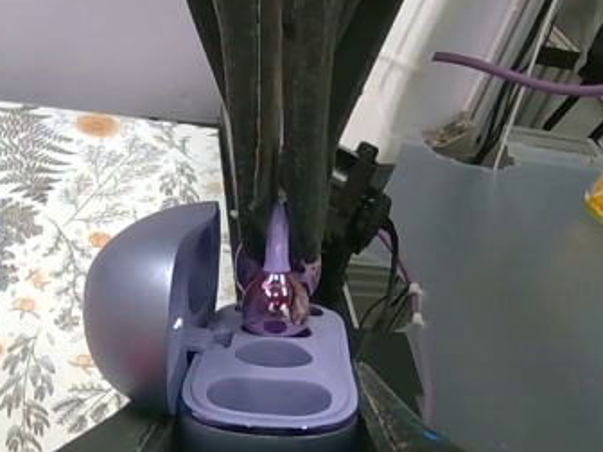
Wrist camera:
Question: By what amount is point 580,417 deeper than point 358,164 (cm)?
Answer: Point 580,417 is farther by 7.8 cm.

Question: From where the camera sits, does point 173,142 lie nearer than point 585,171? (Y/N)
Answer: Y

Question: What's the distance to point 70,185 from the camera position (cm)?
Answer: Depth: 62.5 cm.

